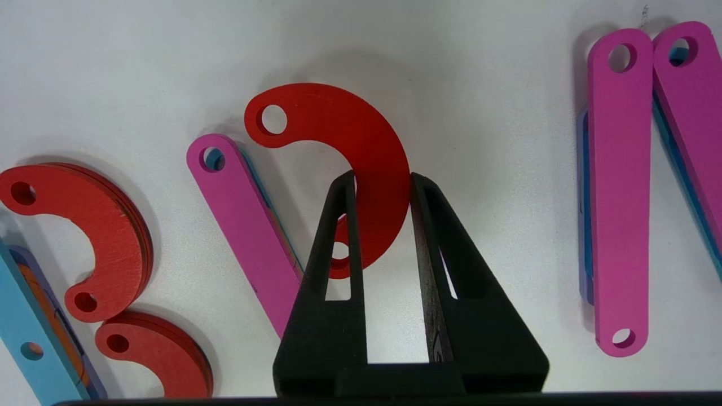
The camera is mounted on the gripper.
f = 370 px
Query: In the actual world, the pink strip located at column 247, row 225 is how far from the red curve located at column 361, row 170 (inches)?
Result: About 2.0 in
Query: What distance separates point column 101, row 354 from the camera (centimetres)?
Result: About 17.1 cm
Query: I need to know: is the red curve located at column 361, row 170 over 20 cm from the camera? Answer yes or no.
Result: No
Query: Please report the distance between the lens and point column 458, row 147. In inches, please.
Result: About 5.6 in
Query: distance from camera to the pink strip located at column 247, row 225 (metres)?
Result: About 0.141 m
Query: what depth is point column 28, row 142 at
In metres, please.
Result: About 0.145 m
